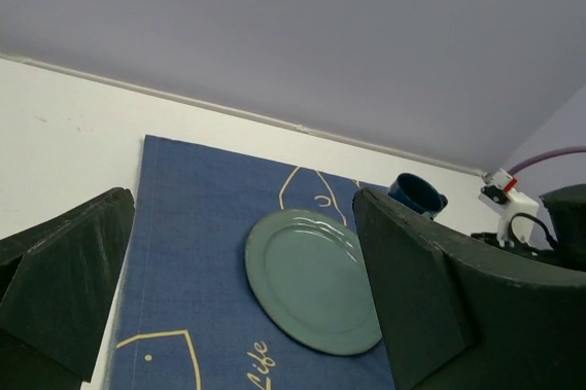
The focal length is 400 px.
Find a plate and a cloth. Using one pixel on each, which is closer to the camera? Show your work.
Plate: at (308, 277), depth: about 54.7 cm
Cloth: at (196, 330), depth: about 43.6 cm
Compare the depths: 43.6 < 54.7
Closer to the camera: cloth
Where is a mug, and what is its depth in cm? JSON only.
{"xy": [411, 189], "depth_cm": 69.7}
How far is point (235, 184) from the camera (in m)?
0.63
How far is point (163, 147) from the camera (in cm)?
63.3
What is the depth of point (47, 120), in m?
0.59
